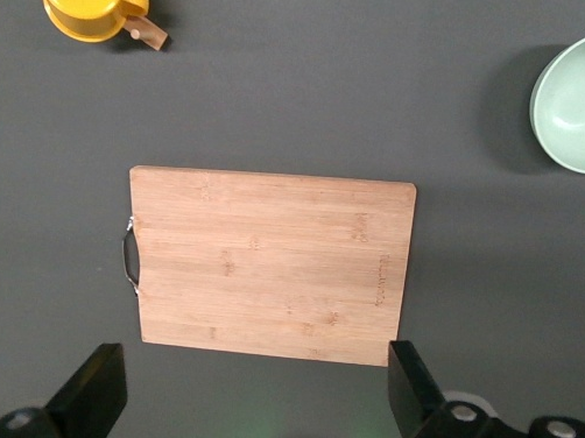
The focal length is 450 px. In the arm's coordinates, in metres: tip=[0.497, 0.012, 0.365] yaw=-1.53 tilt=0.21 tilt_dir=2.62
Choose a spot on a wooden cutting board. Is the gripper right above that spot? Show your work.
Wooden cutting board: pixel (263, 265)
Spot straight below the gripper: (314, 169)
Offset right in the picture ~ -0.061 m
Offset up in the picture ~ -0.116 m
Picture right, in the arm's axes = (cos(yaw), sin(yaw)) = (cos(-1.53), sin(-1.53)) = (0.041, -0.999)
Picture up, in the arm's axes = (-sin(yaw), cos(yaw)) = (0.999, 0.041)
Move = offset right * picture right + offset up * picture up = -0.061 * (0.041, -0.999) + (-0.116) * (0.999, 0.041) = (-0.118, 0.056) m
New position = tip + move = (0.497, 0.012) + (-0.118, 0.056) = (0.379, 0.068) m
Distance to move = sqrt((-0.118)**2 + 0.056**2) = 0.131 m
Lined up (within 0.02 m)? 0.131 >= 0.02, so no
